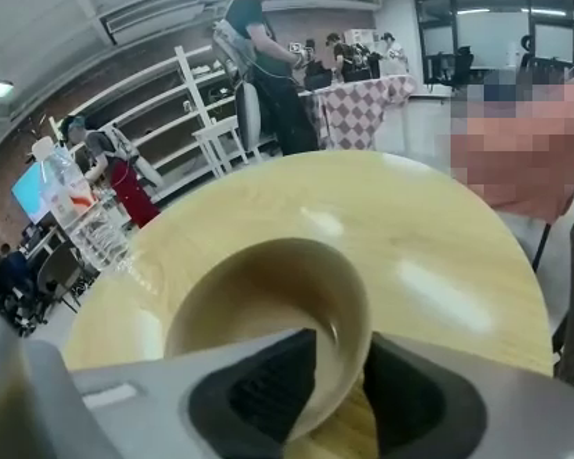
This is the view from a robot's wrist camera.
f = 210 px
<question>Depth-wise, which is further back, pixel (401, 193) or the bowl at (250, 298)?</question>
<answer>pixel (401, 193)</answer>
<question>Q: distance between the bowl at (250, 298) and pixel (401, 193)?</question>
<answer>19.7cm</answer>
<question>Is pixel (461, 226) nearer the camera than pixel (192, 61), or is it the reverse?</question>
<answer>pixel (461, 226)</answer>
